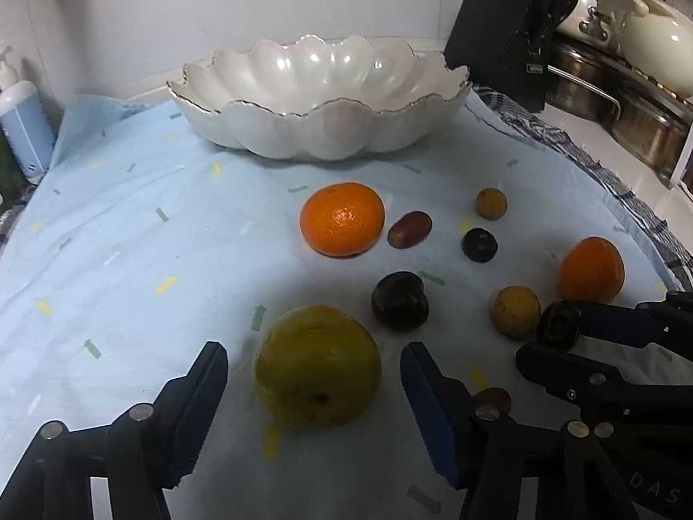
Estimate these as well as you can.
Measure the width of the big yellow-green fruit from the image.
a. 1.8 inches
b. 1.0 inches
a.
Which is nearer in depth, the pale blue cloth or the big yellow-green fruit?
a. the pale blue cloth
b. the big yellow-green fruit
b.
